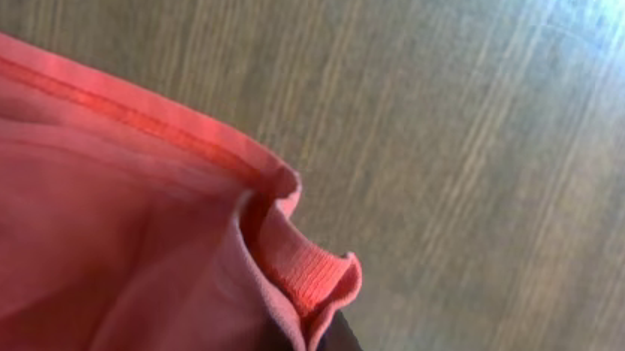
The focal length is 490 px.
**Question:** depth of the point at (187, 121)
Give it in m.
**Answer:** Roughly 0.174 m

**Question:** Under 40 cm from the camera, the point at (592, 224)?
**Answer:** Yes

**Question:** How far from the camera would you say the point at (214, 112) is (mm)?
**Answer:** Roughly 174 mm

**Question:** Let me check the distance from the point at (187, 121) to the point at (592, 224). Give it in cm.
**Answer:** Roughly 15.5 cm

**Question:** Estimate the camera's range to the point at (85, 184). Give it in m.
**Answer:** Roughly 0.181 m

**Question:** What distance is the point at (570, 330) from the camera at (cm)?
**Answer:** Roughly 19.8 cm

